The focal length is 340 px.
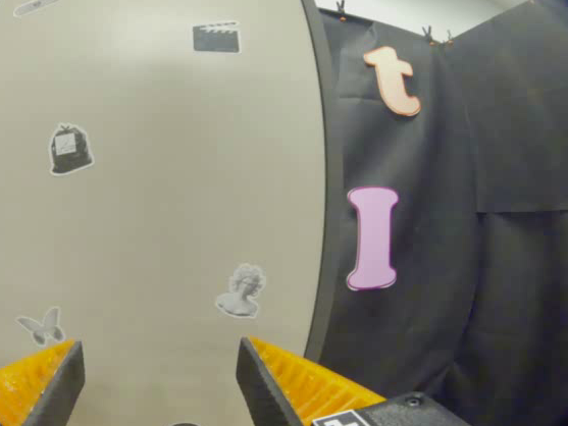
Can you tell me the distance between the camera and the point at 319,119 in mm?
289

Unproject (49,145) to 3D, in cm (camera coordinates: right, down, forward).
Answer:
(-20.6, -7.5, 23.3)

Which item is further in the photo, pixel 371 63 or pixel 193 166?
pixel 371 63

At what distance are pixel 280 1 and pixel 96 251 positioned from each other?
35.4 centimetres

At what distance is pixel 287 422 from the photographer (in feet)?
0.277

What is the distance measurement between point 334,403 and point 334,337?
0.793 meters

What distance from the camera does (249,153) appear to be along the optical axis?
0.275 m

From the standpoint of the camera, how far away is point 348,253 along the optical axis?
82.0 centimetres

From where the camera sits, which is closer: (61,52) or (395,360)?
(61,52)

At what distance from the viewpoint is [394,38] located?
881mm

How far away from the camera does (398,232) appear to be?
84.9cm

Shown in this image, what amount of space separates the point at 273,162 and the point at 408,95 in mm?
793

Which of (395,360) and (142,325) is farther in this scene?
(395,360)

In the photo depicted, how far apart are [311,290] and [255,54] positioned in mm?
250

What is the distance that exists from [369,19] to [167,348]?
1128 mm

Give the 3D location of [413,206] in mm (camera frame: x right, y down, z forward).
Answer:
(370, -21, 861)

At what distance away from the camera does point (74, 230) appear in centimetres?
23.8

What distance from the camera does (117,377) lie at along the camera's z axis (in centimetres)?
24.4

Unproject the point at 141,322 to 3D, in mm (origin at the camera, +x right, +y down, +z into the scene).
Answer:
(-119, 111, 251)

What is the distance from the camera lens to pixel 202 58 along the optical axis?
26.9 centimetres

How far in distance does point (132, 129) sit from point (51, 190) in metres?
0.097
